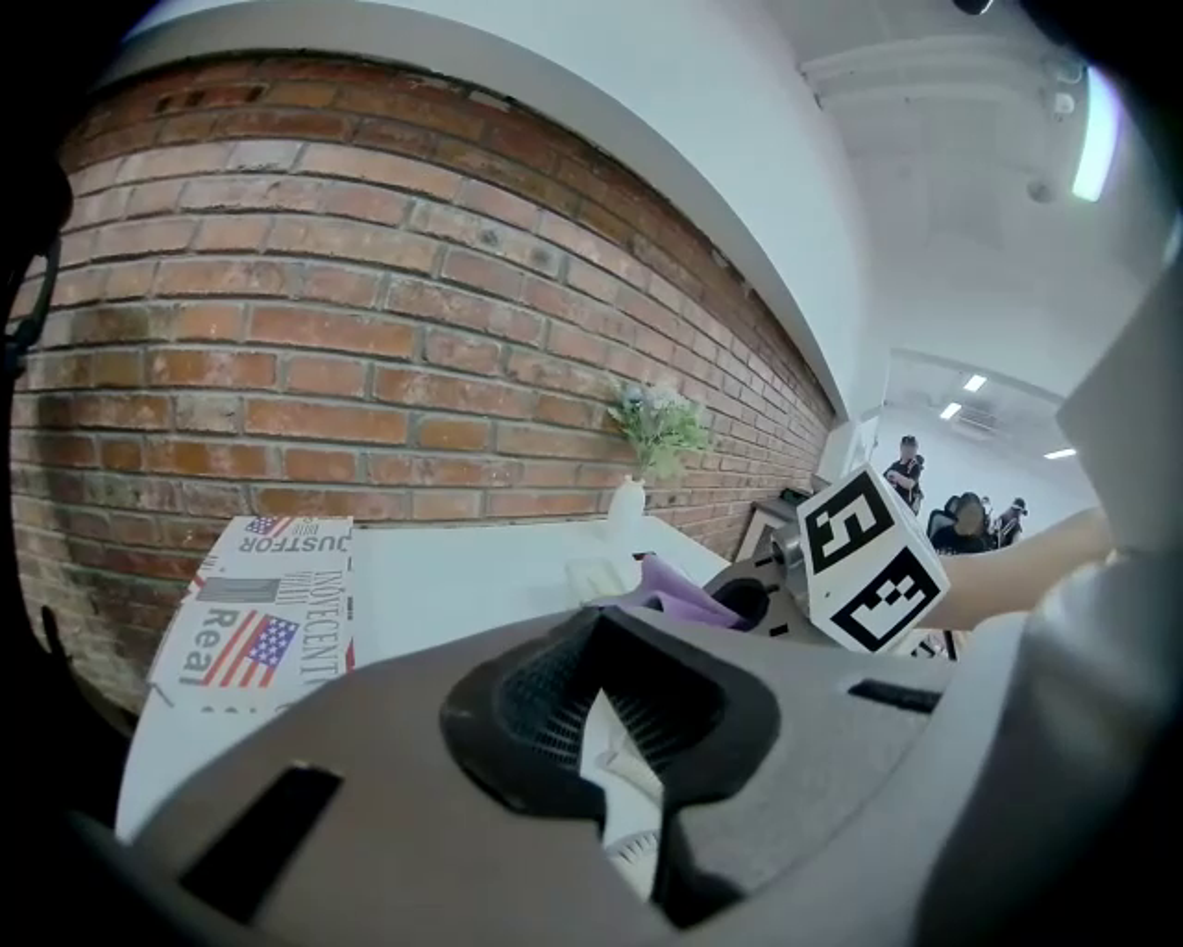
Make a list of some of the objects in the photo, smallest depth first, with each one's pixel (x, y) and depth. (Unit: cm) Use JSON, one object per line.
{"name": "purple cloth", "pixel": [662, 587], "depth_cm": 22.0}
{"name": "green plant", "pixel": [660, 424], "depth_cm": 48.8}
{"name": "white vase", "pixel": [627, 504], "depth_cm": 49.7}

